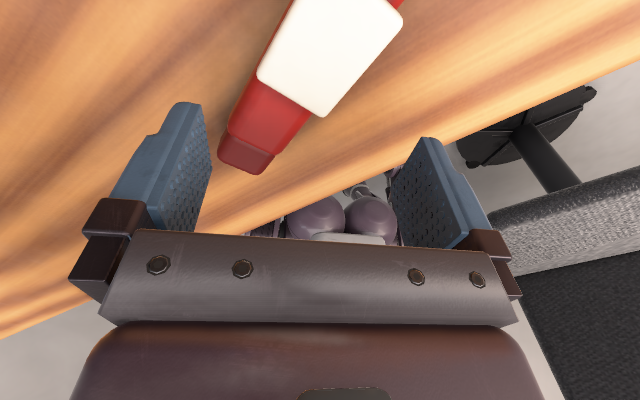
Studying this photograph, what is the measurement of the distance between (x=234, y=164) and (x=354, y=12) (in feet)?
0.328

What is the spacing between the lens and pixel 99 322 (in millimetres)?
1887

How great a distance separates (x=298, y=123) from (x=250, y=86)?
0.092 ft

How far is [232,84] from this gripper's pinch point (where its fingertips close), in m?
0.058

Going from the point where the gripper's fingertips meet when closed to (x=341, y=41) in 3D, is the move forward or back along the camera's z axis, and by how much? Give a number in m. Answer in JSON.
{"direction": "back", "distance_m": 0.031}

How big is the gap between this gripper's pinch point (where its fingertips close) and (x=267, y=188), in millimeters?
89

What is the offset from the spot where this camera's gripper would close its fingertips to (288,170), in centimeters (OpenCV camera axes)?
(-1.9, 0.1, 6.5)

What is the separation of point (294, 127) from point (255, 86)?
0.089 ft

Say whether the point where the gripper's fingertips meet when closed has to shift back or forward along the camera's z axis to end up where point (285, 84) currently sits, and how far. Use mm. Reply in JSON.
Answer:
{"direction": "back", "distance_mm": 18}

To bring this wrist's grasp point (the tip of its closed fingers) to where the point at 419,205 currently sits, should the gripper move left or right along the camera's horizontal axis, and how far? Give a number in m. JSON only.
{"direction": "right", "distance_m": 0.048}

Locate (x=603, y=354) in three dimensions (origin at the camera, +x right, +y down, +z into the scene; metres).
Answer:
(0.815, 0.444, 0.771)

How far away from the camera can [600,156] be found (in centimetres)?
123.9

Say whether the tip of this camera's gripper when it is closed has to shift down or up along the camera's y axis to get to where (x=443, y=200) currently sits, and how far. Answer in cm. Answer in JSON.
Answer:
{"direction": "down", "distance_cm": 2.3}

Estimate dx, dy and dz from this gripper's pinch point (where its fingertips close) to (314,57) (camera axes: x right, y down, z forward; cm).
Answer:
(0.2, -3.2, -2.7)

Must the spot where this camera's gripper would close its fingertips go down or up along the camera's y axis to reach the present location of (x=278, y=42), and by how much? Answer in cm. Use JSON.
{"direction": "up", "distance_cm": 3.5}

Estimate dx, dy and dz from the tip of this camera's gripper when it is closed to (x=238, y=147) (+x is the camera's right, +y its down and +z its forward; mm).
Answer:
(-41, -6, 18)

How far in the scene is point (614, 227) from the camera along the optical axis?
71.8 centimetres

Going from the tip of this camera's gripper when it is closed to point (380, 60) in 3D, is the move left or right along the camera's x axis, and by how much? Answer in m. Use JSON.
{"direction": "right", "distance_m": 0.034}

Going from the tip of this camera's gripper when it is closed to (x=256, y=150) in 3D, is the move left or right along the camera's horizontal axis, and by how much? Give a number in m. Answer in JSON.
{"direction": "left", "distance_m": 0.031}

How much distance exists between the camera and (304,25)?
0.094 meters
